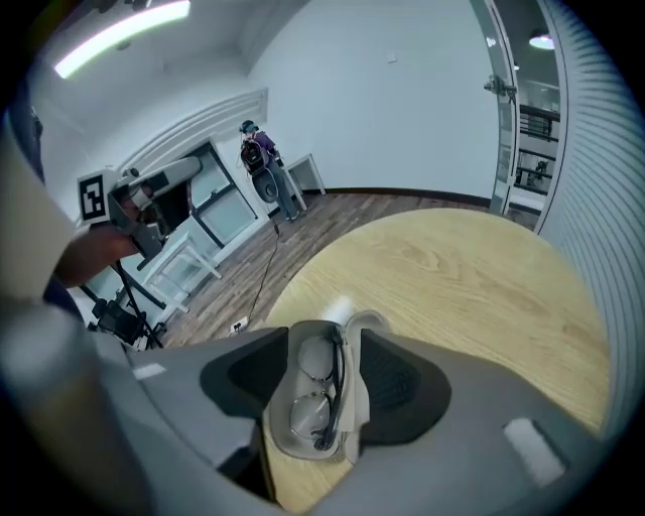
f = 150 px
The range from the camera to pixel (270, 192) is 7 ft.
The range from the camera to pixel (260, 217) is 9 ft.
The range from the camera to pixel (397, 225) is 1 ft.
The range from the camera to pixel (344, 230) is 5 ft.
